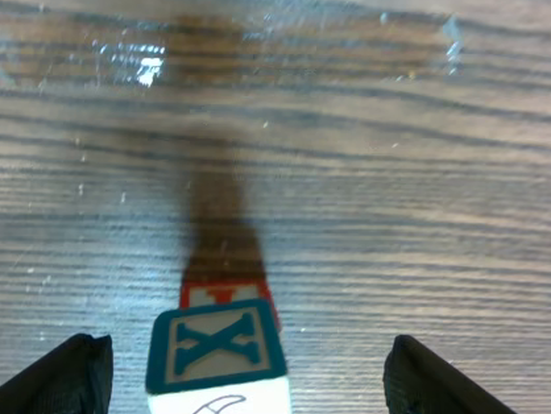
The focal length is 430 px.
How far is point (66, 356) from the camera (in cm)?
8.4
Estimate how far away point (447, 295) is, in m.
0.156
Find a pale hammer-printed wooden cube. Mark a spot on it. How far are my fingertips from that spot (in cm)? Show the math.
Where the fingertips would meet: at (228, 359), depth ~ 9.5 cm
Pale hammer-printed wooden cube: at (219, 389), depth ~ 8.8 cm
Forward = object depth - fingertip depth = 8.8 - 9.5 = -0.7 cm
Right of the fingertips ~ -0.2 cm
Down from the fingertips ~ 0.4 cm
Total distance = sqrt(forward**2 + right**2 + down**2) = sqrt((-0.7)**2 + (-0.2)**2 + 0.4**2) = 0.8 cm
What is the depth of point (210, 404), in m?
0.090
